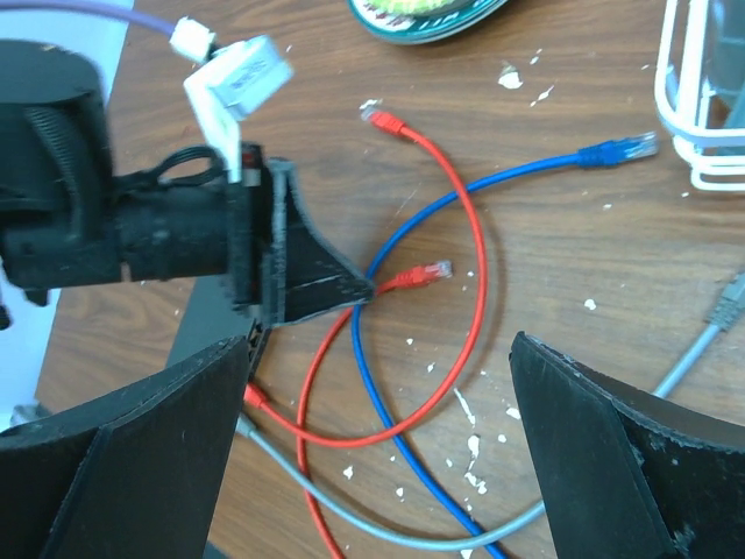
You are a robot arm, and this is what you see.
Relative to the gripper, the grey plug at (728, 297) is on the right.
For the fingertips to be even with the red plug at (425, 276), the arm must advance 0.140 meters.
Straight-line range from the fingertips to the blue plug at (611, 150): 0.215 meters.
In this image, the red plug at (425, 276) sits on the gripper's right.
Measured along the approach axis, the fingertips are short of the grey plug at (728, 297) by 0.066 meters.
